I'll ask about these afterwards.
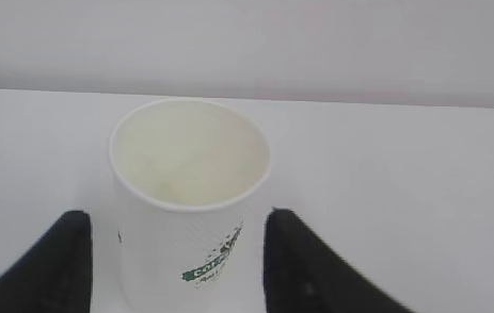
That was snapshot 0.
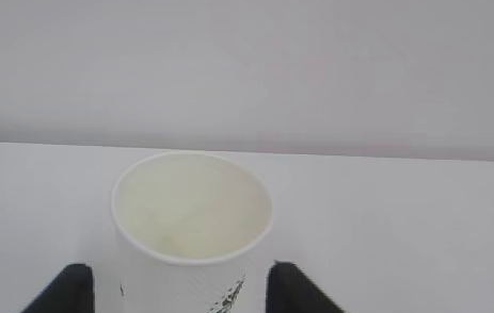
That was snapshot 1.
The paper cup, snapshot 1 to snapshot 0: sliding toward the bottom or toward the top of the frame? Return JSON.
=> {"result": "toward the top"}
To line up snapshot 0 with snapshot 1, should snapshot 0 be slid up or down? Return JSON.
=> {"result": "down"}
